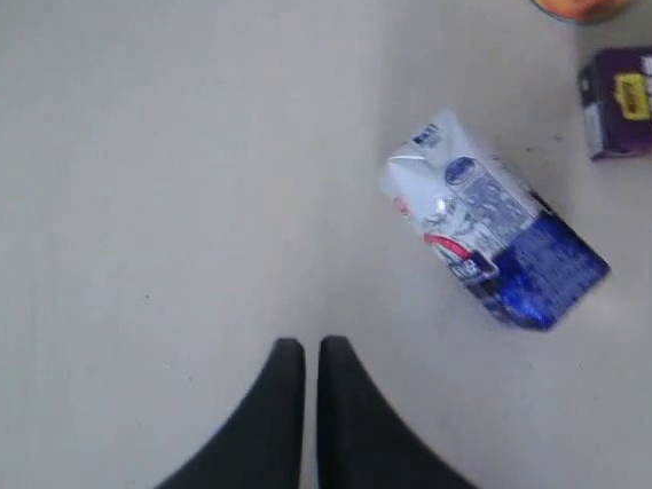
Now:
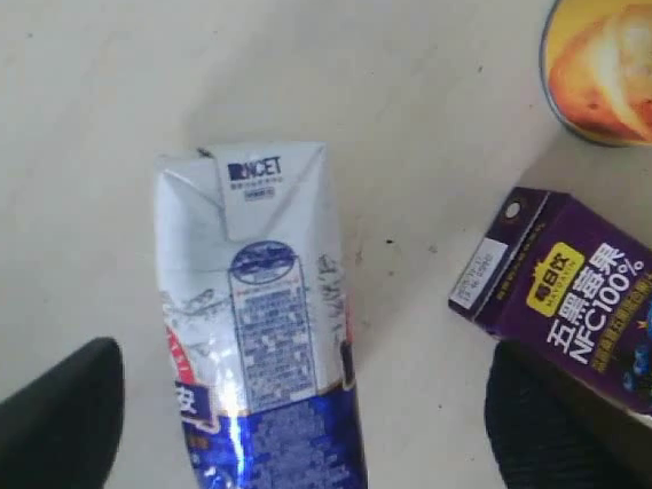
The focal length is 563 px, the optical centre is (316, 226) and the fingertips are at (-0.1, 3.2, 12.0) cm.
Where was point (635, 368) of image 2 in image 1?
out of view
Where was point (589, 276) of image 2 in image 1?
out of view
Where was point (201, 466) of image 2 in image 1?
[502, 299]
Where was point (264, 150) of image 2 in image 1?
[424, 123]
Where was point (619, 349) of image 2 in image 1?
out of view
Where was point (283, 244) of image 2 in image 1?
[462, 157]
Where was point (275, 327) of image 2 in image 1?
[487, 197]
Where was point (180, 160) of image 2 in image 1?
[393, 151]
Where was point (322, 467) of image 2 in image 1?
[568, 259]
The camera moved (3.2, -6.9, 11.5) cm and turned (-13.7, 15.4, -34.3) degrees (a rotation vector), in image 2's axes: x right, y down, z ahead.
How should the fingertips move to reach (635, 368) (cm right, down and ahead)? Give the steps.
Match in image 1: out of view, so can't triangulate
Estimated depth ≈ 19.3 cm
Right of the camera ≈ 10.8 cm
Down from the camera ≈ 4.8 cm
Offset = (right, down, depth) - fingertips = (10.8, 4.8, 19.3) - (-0.1, 3.2, 12.0) = (10.9, 1.6, 7.3) cm
Between the fingers? no
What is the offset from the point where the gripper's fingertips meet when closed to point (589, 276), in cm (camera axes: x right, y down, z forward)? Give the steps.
Match in image 1: out of view, so can't triangulate
Estimated depth ≈ 18.5 cm
Right of the camera = (x - centre x) * depth / focal length = (589 - 316) * 18.5 / 563 = 9.0 cm
Down from the camera = (y - centre y) * depth / focal length = (276 - 226) * 18.5 / 563 = 1.6 cm
Offset = (right, down, depth) - fingertips = (9.0, 1.6, 18.5) - (-0.1, 3.2, 12.0) = (9.1, -1.6, 6.5) cm
Between the fingers? no
